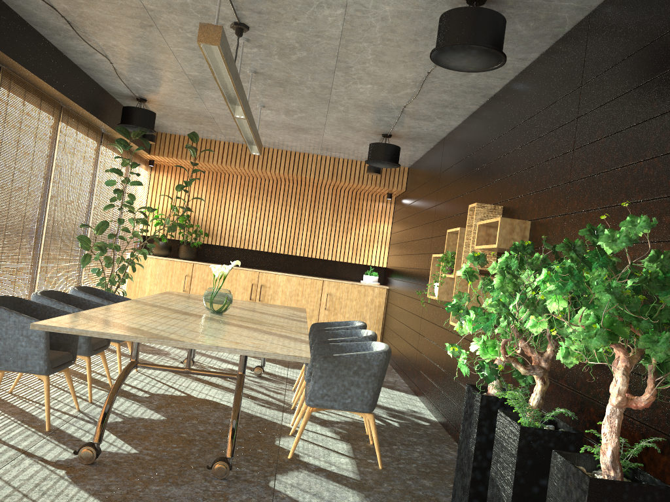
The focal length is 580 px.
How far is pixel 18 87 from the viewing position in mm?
6068

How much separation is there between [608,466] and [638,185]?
1.52 metres

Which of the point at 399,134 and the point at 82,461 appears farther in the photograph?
the point at 399,134

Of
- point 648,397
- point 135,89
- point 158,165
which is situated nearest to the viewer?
point 648,397

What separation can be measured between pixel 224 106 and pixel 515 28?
15.0 feet

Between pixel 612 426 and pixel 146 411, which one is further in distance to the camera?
pixel 146 411

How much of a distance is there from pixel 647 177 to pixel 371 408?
268 centimetres

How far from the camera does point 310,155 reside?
10491 millimetres

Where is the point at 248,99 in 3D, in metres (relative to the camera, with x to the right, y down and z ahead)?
(-0.93, -1.63, 6.20)

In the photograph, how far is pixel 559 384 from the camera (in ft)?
12.1

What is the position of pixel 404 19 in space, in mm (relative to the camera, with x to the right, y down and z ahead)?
(530, -1777, 4458)

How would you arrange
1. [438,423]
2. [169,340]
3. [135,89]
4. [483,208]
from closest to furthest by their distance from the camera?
[169,340] → [483,208] → [438,423] → [135,89]

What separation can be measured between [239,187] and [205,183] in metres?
0.69

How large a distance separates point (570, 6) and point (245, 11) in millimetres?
2452

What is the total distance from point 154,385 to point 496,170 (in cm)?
422

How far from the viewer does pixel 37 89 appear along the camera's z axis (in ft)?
21.3

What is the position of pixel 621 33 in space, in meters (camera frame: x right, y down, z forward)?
(1.72, -1.31, 3.48)

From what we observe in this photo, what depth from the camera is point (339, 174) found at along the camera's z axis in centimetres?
1052

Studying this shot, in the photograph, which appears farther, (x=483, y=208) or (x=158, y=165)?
(x=158, y=165)

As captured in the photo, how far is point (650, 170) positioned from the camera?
9.83 ft

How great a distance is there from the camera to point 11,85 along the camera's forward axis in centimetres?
594

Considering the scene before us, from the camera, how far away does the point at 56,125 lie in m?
7.06

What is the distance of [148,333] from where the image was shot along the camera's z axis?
3.94 m
